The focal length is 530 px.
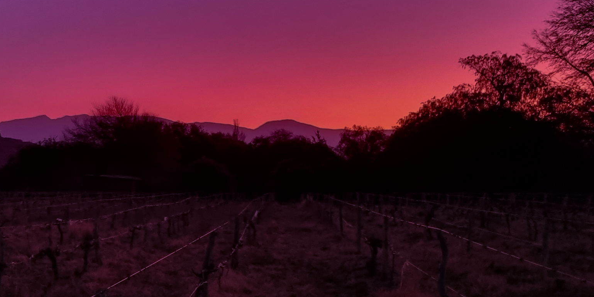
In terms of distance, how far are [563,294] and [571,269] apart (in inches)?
84.1

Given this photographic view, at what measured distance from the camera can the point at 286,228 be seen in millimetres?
21877

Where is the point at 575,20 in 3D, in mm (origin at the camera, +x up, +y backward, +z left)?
(6006, -25252, -13062)

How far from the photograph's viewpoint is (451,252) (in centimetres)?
1364

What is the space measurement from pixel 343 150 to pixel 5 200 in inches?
1501

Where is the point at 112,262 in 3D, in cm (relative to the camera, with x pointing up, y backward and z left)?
(-244, -1133, 392)

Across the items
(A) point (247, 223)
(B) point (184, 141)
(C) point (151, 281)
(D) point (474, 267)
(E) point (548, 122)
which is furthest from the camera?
(B) point (184, 141)

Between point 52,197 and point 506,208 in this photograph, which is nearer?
point 506,208

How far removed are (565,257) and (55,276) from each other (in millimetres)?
10608

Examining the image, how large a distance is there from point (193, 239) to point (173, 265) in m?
5.21

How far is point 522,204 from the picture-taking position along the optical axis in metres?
26.8

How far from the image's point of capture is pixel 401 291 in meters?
8.85

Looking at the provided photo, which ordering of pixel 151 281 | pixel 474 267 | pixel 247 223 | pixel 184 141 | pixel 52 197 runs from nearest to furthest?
pixel 151 281, pixel 474 267, pixel 247 223, pixel 52 197, pixel 184 141

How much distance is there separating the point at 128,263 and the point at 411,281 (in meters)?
5.95

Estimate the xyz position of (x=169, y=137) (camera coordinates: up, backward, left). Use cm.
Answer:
(107, -5393, 1293)

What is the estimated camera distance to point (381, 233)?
18.2m

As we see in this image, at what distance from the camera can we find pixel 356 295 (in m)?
9.52

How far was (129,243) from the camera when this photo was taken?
14.4 m

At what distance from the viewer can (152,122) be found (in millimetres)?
52817

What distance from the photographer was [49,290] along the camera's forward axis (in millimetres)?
8610

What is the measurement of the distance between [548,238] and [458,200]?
59.6ft

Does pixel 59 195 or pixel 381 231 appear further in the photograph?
pixel 59 195

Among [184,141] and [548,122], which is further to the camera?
[184,141]
